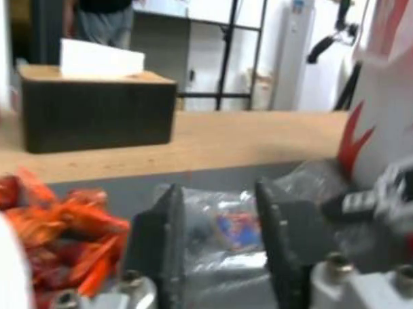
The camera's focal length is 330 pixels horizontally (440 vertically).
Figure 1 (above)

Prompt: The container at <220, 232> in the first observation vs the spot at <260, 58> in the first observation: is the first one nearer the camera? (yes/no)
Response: yes

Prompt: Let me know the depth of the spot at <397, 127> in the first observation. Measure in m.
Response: approx. 0.45 metres

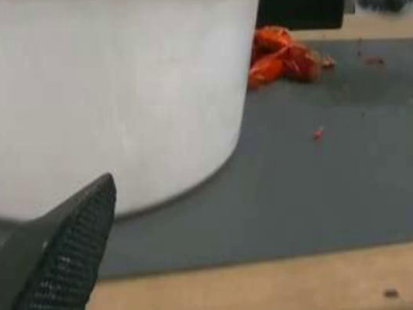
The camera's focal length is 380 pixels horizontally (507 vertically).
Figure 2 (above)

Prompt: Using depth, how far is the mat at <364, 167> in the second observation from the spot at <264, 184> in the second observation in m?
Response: approx. 0.06 metres

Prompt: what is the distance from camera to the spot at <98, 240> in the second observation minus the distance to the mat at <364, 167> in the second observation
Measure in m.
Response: approx. -0.12 metres

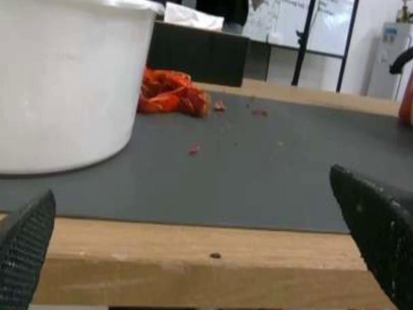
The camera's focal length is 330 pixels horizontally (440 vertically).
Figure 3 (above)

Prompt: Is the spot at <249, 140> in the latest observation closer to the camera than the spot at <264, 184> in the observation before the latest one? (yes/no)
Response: no

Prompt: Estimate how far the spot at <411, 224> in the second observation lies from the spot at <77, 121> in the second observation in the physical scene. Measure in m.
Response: approx. 0.16 metres

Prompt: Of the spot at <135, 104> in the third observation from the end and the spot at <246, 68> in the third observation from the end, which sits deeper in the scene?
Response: the spot at <246, 68> in the third observation from the end

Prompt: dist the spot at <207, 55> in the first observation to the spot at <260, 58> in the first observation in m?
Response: approx. 0.53 metres

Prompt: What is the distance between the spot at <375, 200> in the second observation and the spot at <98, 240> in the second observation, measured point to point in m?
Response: approx. 0.15 metres

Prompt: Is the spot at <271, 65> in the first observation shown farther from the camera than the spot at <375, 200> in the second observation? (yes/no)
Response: yes

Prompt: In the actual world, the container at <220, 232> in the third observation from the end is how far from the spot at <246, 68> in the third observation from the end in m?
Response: approx. 2.82 metres

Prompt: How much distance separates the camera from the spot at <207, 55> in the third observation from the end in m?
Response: approx. 2.93 metres

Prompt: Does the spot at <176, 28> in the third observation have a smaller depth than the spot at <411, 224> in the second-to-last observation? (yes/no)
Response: no

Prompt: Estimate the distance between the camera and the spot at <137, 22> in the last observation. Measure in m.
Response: approx. 0.23 metres

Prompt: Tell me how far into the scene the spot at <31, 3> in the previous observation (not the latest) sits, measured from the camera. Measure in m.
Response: approx. 0.15 metres

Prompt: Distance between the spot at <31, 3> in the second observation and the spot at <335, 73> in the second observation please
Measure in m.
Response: approx. 0.33 metres

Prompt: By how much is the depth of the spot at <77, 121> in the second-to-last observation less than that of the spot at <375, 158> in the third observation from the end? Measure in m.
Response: 0.32 metres

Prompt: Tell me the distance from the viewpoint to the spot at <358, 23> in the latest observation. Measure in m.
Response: approx. 2.97 metres

